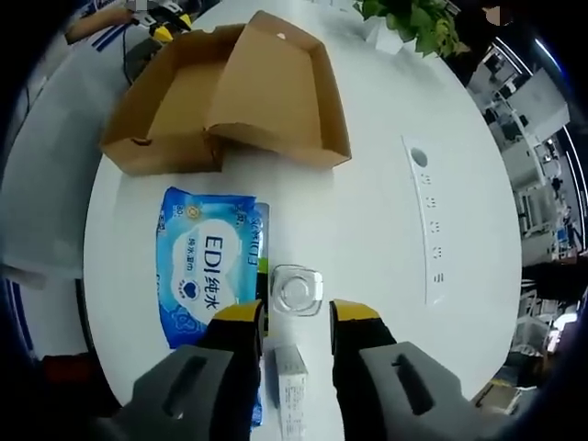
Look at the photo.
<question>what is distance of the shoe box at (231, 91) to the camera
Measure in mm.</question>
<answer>Around 171 mm.</answer>
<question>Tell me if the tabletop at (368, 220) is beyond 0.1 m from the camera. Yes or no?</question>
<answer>Yes.</answer>
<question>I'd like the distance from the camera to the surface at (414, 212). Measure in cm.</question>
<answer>The depth is 25.7 cm.</answer>
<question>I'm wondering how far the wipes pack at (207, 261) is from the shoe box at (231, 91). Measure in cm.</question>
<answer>I get 18.2 cm.</answer>
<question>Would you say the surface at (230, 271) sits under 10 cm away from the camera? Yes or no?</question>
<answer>No.</answer>
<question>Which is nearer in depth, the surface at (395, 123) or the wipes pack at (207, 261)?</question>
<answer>The wipes pack at (207, 261) is closest.</answer>
